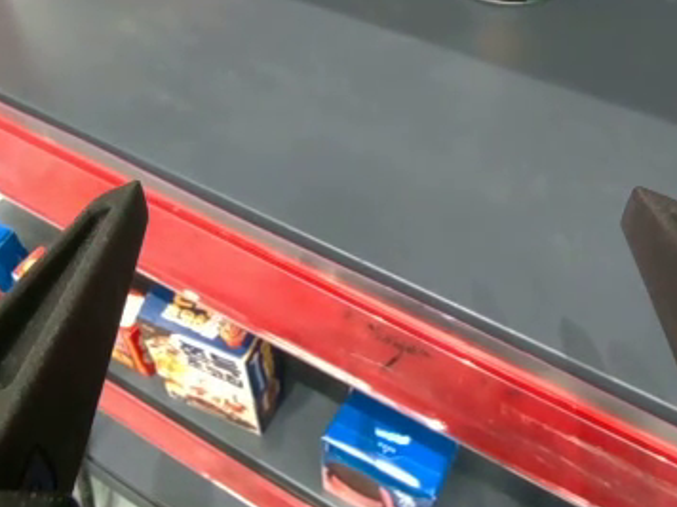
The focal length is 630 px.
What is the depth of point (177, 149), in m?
0.29
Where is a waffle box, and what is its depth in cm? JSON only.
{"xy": [215, 359], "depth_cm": 50.8}
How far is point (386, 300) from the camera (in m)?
0.26
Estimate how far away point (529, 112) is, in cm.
31.6
